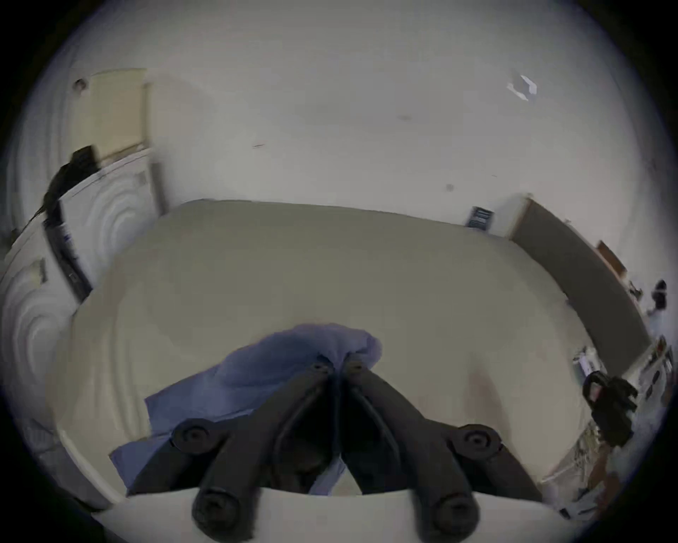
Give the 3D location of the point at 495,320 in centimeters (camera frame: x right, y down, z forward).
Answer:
(44.8, 13.9, 45.2)

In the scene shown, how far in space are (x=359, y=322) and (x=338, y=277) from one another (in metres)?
0.14

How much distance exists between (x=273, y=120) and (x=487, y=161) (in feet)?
3.54

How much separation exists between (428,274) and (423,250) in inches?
5.45

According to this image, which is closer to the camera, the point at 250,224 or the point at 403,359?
the point at 403,359

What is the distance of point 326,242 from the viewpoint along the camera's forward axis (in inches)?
25.17

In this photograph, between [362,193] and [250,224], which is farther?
[362,193]

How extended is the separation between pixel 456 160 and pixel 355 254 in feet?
2.49

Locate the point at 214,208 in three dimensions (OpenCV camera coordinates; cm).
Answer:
(-56.6, -28.8, 76.7)

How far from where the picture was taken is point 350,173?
849 mm

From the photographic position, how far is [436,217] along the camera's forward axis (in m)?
1.00

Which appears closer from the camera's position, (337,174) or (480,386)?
(480,386)

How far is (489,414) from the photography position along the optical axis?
0.26 m

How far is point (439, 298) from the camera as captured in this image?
498mm

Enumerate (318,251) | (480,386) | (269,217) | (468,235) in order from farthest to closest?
(468,235) > (269,217) > (318,251) > (480,386)

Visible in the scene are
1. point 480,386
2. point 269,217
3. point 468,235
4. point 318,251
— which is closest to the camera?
point 480,386

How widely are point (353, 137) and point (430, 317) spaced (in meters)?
0.77

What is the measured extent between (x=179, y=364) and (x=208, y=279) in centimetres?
23.2

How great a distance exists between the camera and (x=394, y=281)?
20.76 inches

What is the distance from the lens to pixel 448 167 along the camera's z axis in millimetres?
818

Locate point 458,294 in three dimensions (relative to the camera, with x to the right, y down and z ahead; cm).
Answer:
(34.6, 6.4, 51.9)

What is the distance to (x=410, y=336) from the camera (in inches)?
15.62

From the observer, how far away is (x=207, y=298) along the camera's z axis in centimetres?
39.8
